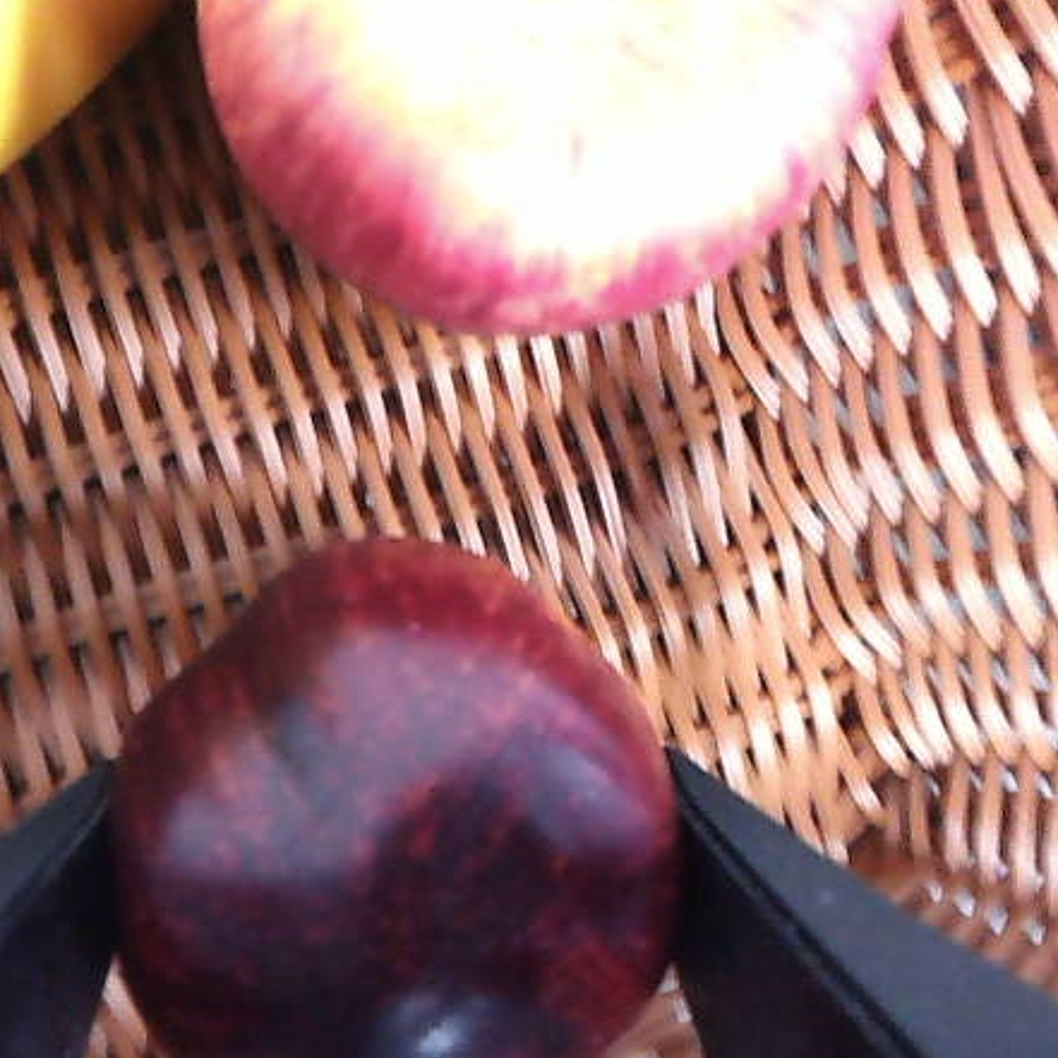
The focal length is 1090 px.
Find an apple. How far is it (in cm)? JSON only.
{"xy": [512, 137], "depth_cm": 9.3}
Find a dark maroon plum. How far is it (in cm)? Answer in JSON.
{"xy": [394, 804], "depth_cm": 9.2}
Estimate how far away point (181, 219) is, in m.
0.152
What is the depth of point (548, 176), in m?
0.094
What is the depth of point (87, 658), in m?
0.153
